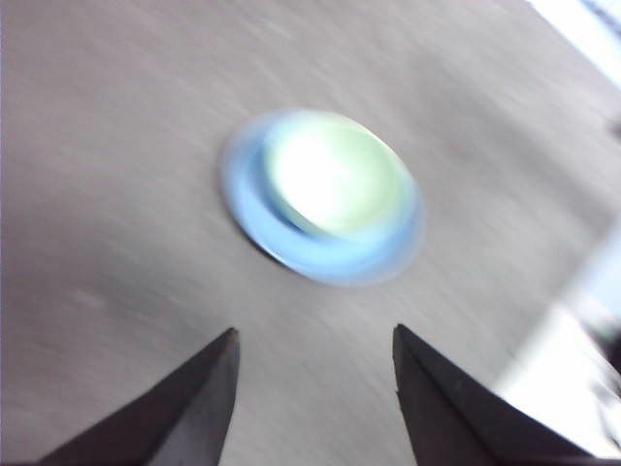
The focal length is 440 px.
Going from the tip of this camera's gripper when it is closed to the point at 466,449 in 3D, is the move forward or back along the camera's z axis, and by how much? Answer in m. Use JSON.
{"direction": "back", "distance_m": 0.048}

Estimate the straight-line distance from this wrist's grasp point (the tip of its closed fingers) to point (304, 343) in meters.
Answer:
0.274

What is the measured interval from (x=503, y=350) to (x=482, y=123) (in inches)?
12.95

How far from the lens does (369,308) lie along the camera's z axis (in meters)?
0.427

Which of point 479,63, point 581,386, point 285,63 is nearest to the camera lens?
point 581,386

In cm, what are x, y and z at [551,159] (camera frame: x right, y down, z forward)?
(33.7, -10.7, 63.9)

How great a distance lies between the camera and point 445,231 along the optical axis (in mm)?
507

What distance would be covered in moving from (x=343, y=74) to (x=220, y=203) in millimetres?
270

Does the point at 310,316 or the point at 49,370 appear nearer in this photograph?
the point at 49,370

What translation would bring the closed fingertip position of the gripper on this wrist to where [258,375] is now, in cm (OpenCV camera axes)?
(-5.0, 8.7, 24.0)

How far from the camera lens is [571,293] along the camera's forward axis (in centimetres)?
52.4

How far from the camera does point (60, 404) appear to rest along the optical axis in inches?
12.23

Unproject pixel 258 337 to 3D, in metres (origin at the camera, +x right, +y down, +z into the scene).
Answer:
(-0.051, 0.089, 0.378)

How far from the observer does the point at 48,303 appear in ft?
1.107

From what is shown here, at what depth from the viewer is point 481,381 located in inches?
16.89

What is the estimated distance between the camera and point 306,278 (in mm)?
420

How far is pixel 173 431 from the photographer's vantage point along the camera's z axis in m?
0.079

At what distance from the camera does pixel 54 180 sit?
0.386m

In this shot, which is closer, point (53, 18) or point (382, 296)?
point (382, 296)

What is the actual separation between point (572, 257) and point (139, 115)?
0.532 m

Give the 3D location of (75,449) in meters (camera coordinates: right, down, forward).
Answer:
(-0.038, 0.034, 0.070)

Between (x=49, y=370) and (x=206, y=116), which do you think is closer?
(x=49, y=370)

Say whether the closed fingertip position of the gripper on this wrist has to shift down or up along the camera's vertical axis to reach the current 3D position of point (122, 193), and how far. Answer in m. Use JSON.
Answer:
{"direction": "up", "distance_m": 0.066}

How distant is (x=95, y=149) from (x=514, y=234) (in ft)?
1.550

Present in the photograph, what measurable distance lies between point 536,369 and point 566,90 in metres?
0.513

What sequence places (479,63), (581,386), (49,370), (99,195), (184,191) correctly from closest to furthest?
(49,370), (99,195), (184,191), (581,386), (479,63)

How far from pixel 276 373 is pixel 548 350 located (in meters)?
0.299
